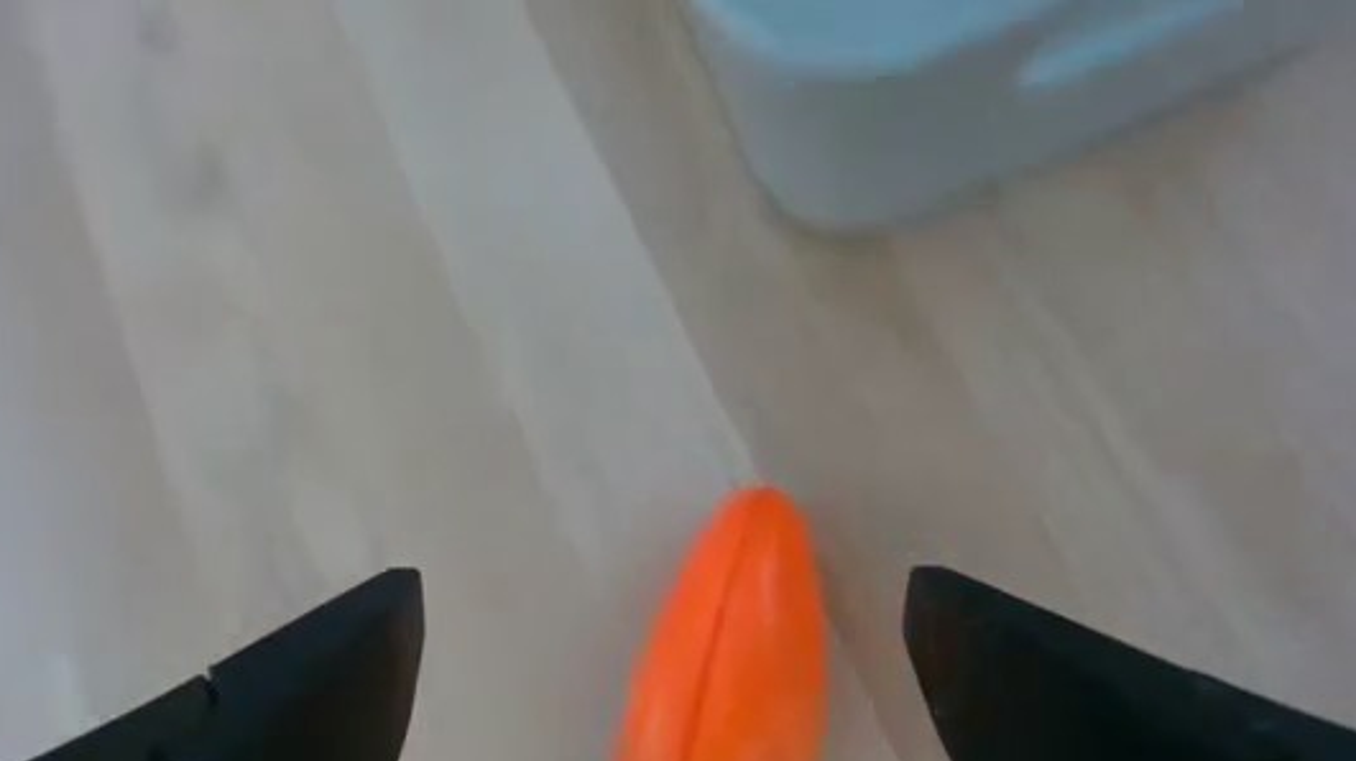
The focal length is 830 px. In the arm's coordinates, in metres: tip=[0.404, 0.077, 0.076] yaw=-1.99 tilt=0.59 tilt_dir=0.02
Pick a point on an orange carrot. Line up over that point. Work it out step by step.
Orange carrot: at (723, 688)
Going straight down, the gripper lands at: (723, 615)
Offset right in the picture ≈ 0.000 m
Offset up in the picture ≈ -0.013 m
Picture right, in the arm's axes = (cos(yaw), sin(yaw)) = (cos(-1.99), sin(-1.99)) = (-0.407, -0.913)
Picture up, in the arm's axes = (-sin(yaw), cos(yaw)) = (0.913, -0.407)
Move = offset right × picture right + offset up × picture up = 0.000 × (-0.407, -0.913) + (-0.013) × (0.913, -0.407) = (-0.012, 0.005) m
Target = tip + move = (0.404, 0.077) + (-0.012, 0.005) = (0.392, 0.082) m
Length of the move = √((-0.012)² + 0.005²) = 0.013 m
Already lined up (within 0.02 m)? 0.013 < 0.02, so yes
